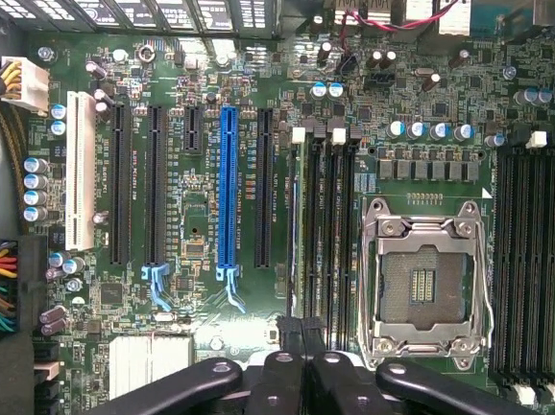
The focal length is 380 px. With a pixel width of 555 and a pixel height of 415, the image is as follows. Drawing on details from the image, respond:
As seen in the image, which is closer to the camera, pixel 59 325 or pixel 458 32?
pixel 458 32

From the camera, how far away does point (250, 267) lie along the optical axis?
221 millimetres

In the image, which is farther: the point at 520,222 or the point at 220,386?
the point at 520,222

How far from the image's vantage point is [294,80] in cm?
22.1

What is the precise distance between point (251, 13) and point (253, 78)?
3.7 cm

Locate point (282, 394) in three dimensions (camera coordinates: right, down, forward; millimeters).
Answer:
(1, 44, 87)

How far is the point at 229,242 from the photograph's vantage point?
8.42 inches

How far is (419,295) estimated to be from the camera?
22.2 cm

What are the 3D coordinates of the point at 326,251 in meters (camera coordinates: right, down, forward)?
(0.029, 0.026, 0.220)

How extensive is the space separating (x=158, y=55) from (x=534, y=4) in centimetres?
20.9

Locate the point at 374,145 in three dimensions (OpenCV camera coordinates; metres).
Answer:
(0.057, -0.037, 0.222)

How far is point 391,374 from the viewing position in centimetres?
9.7

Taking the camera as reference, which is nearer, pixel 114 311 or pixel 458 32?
pixel 458 32

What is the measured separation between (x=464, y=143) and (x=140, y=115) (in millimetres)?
191

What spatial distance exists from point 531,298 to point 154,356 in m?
0.225

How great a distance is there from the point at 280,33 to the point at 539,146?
0.159 meters

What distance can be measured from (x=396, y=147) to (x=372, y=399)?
0.167 metres

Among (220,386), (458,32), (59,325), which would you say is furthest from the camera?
(59,325)

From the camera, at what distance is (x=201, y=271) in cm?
22.1

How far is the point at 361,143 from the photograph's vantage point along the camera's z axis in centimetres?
22.2

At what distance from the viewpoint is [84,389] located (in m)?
0.220

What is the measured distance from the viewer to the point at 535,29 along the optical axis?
0.204m

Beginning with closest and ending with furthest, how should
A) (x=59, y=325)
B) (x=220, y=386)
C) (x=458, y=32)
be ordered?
1. (x=220, y=386)
2. (x=458, y=32)
3. (x=59, y=325)
